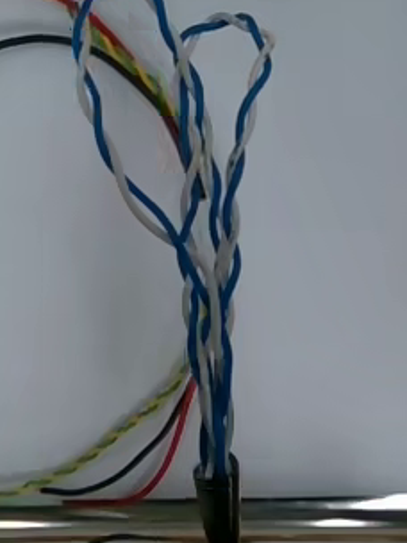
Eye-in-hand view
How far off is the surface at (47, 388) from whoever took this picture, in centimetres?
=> about 20.5 centimetres
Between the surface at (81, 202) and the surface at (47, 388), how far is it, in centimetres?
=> about 5.8 centimetres
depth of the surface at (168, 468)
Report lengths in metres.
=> about 0.212 metres
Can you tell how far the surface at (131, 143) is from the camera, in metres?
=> about 0.174 metres
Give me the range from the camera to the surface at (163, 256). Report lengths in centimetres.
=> about 18.5 centimetres
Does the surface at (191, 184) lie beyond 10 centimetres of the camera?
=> yes
